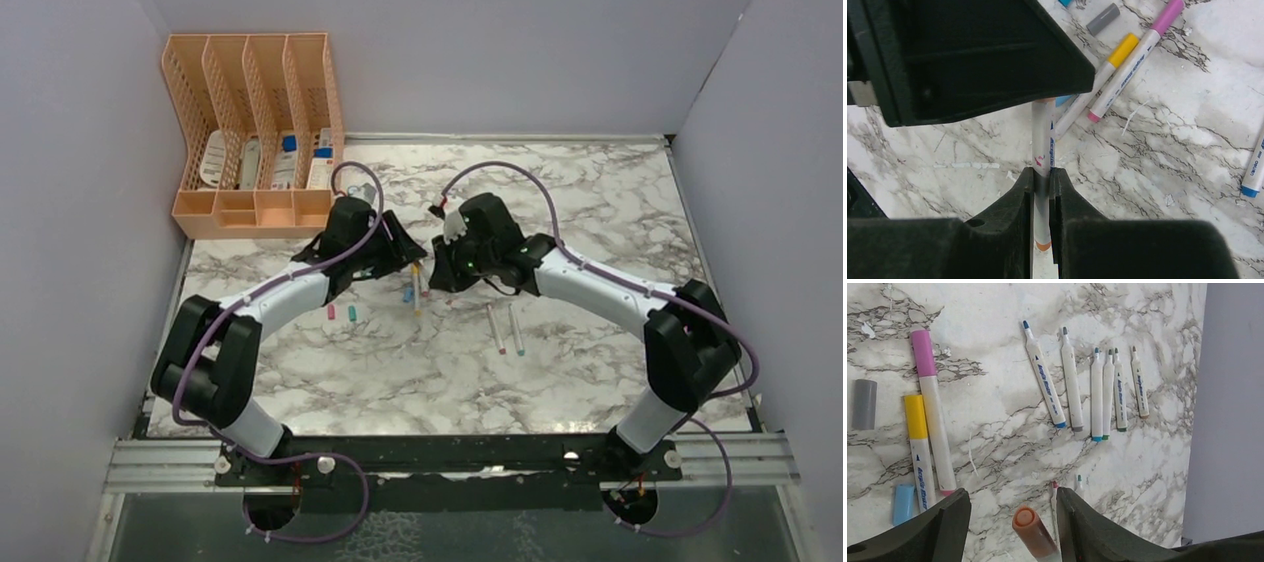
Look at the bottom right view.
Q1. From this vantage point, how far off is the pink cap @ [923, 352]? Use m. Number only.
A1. 0.200

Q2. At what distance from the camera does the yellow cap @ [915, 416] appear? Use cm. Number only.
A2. 20.3

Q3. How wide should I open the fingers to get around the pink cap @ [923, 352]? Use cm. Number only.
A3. 1.3

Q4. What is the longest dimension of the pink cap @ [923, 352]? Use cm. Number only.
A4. 3.1

